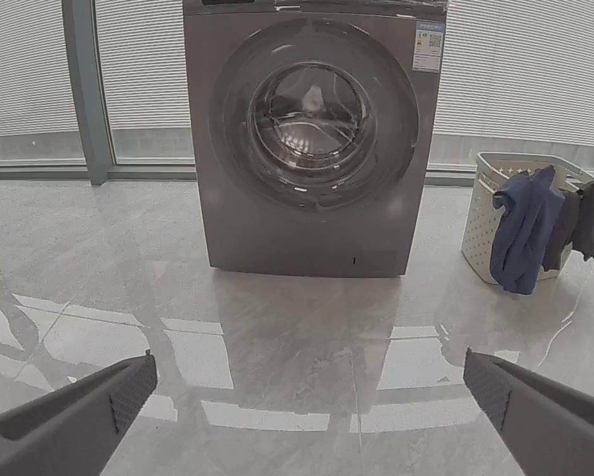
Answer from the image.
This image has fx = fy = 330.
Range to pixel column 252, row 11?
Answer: 59.2 cm
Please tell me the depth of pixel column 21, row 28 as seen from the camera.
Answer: 117.7 cm
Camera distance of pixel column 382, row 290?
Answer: 94.0 cm
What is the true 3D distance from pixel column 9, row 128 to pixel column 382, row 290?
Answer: 213.1 cm
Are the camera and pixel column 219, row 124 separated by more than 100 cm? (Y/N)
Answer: N
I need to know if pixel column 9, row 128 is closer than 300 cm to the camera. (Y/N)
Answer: Y
